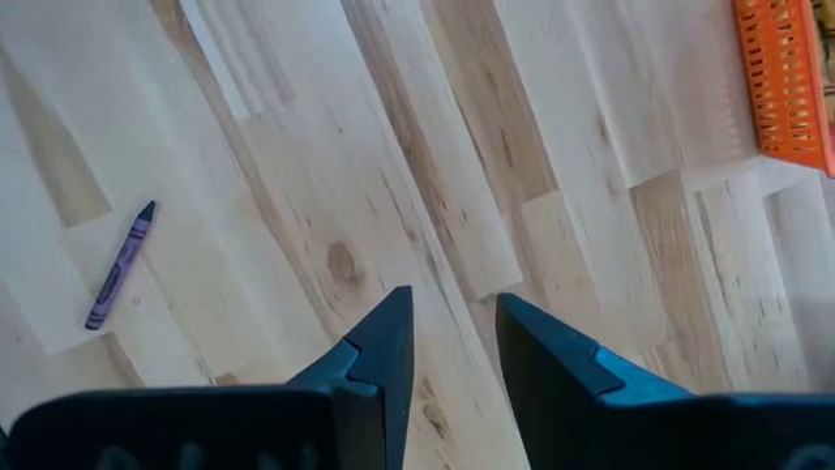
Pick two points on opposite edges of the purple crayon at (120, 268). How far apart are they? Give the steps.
Physical size ≈ 9.5 cm
Edge pixels: (90, 330), (153, 201)
Size in pixels = √((153 − 90)² + (330 − 201)²) = 144 px
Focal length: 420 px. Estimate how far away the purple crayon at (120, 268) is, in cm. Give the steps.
Depth = focal length × physical size / size in pixels = 420 × 9.5 / 144 = 27.7 cm
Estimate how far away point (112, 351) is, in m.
0.28
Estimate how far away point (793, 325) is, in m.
0.31
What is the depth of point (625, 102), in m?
0.28
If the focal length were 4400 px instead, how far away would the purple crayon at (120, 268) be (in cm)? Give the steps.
Depth = focal length × physical size / size in pixels = 4400 × 9.5 / 144 = 290.3 cm
